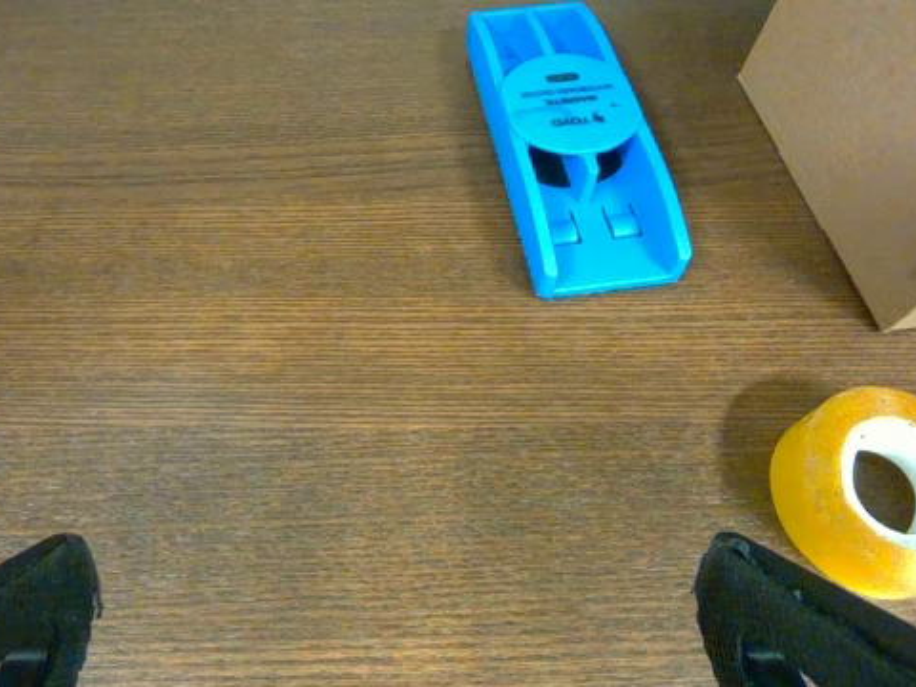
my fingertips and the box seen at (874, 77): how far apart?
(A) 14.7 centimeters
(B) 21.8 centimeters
B
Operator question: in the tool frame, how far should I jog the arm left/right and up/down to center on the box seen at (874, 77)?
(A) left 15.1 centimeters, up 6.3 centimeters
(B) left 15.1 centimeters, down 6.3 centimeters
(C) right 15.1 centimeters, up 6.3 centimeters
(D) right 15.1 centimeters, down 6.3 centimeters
C
